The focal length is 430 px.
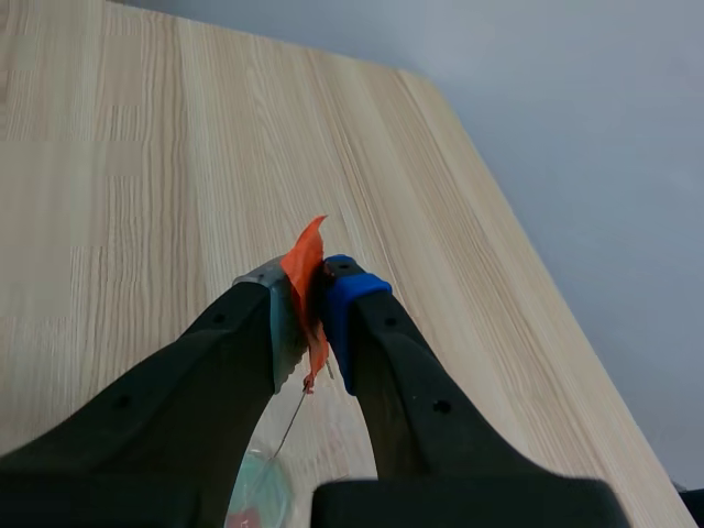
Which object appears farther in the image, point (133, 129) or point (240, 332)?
point (133, 129)

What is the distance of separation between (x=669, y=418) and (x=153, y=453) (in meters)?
1.366

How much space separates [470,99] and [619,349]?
0.684m

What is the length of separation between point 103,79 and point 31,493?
1.583 feet

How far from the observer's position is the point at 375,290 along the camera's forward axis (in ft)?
0.342

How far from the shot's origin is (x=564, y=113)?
0.673m

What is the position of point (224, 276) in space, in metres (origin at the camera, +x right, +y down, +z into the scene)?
(-0.108, 0.012, 0.348)

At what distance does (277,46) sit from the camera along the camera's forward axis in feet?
1.900

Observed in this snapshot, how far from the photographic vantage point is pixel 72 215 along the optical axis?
1.079 ft

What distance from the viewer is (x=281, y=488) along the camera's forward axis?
27.2 centimetres

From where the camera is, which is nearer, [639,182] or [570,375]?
[570,375]

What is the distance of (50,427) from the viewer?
0.809ft

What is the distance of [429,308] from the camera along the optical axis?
41.1 cm

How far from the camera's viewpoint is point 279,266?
113mm

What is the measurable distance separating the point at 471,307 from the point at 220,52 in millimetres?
423

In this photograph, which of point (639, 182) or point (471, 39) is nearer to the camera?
point (471, 39)

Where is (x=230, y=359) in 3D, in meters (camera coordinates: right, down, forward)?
(-0.025, 0.019, 0.082)

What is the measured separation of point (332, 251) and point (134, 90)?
260 millimetres

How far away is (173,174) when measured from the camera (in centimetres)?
38.8

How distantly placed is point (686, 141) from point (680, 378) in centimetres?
61.6

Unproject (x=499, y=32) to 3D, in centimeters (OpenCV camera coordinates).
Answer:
(20.7, -33.5, 62.3)

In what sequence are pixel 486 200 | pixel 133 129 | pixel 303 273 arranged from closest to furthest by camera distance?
pixel 303 273
pixel 133 129
pixel 486 200

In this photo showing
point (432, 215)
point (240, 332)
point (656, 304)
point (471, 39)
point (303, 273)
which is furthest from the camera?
point (656, 304)
